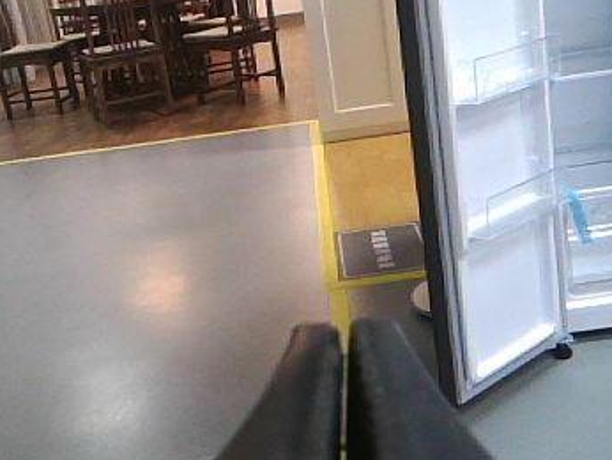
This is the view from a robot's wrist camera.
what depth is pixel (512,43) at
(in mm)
Approx. 1738 mm.

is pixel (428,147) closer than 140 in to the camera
Yes.

